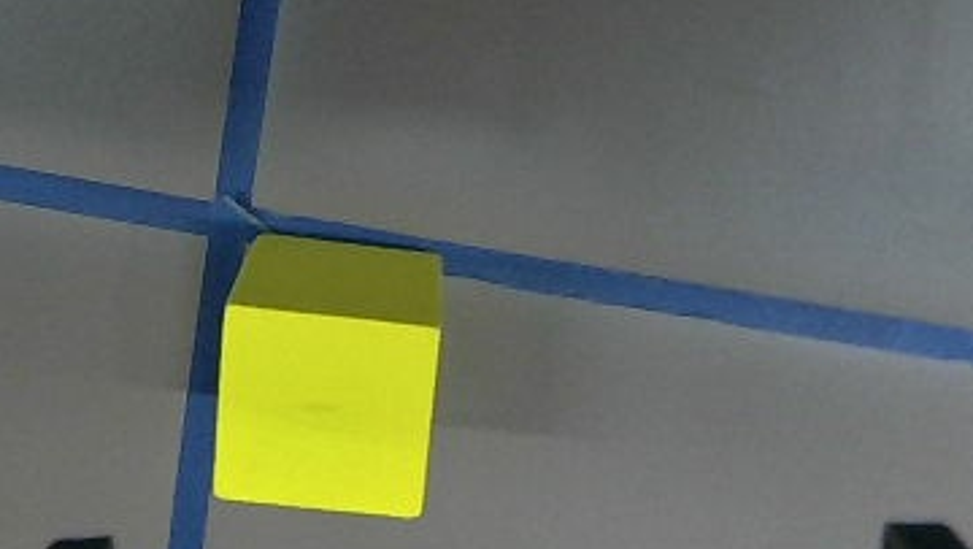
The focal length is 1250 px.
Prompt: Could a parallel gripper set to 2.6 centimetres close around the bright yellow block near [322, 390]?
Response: No

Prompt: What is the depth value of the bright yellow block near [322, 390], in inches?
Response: Roughly 11.6 inches

